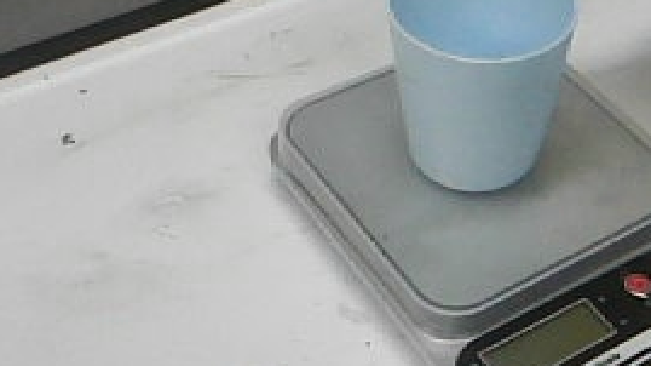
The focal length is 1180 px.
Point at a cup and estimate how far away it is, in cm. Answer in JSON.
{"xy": [485, 15], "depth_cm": 49.9}
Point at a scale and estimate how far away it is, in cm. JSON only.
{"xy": [569, 287], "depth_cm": 48.6}
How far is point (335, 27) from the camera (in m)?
0.644
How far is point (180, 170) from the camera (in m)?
0.559
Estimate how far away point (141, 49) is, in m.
0.623
